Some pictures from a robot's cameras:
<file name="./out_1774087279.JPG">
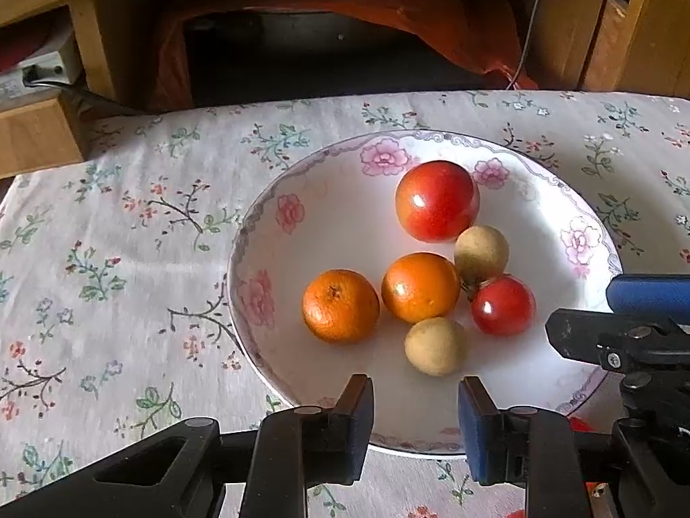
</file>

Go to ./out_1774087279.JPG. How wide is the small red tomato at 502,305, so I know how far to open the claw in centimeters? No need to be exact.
3 cm
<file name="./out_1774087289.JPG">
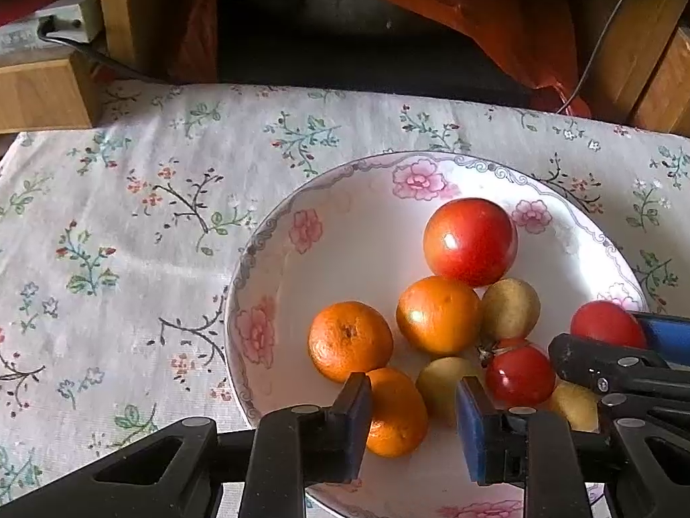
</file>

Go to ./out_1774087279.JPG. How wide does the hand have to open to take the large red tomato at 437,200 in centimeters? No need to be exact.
4 cm
